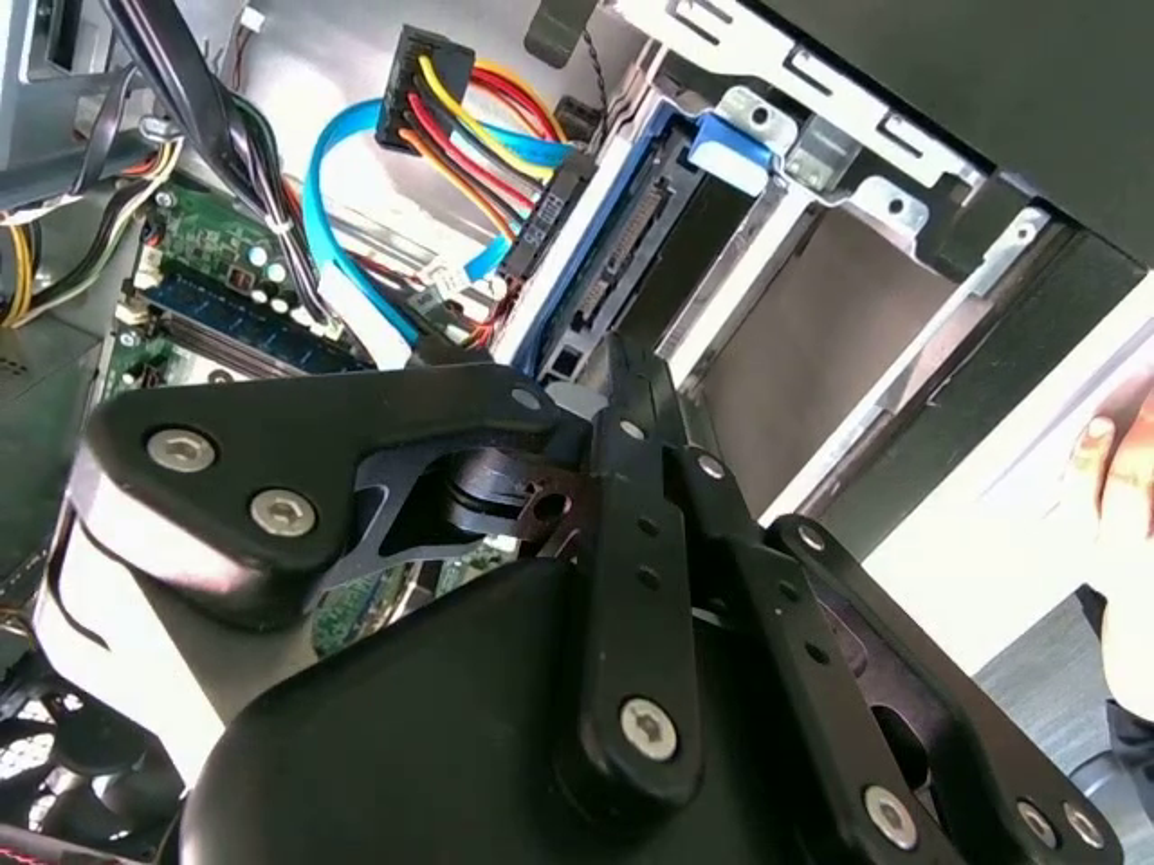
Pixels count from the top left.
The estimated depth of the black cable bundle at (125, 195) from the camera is 28.8cm.
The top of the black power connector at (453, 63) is 15.9cm above the table.
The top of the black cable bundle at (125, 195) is 2.7cm above the table.
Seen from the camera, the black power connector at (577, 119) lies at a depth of 26.0cm.
